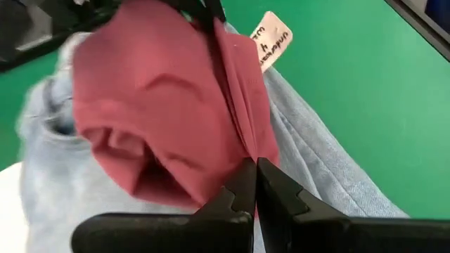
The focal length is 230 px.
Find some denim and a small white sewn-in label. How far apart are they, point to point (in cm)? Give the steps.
Denim: at (69, 192), depth: about 16.4 cm
Small white sewn-in label: at (271, 35), depth: about 19.2 cm
Gap in the image plane: about 19.7 cm
Depth gap = 19.2 - 16.4 = 2.8 cm
Distance = sqrt(gap in the image plane^2 + depth gap^2) = sqrt(19.7^2 + 2.8^2) = 19.9 cm
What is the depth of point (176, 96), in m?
0.123
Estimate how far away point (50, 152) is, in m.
0.175
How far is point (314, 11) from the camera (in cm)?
26.3
